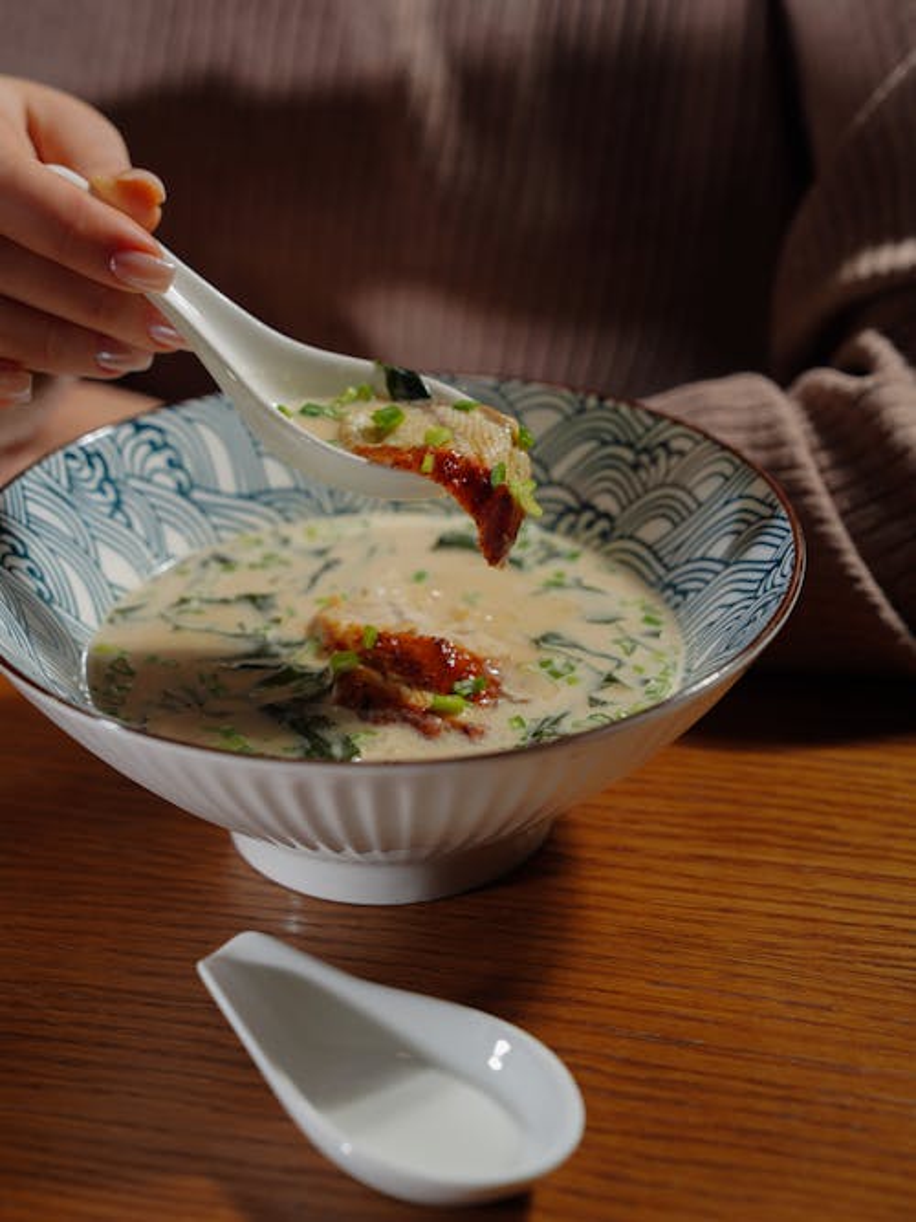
the white ceramic spoon at column 279, row 381 observed depth - 524 mm
the piece of meat at column 405, row 675 observed depth - 492 mm
the creamy white soup observed depth - 499 mm
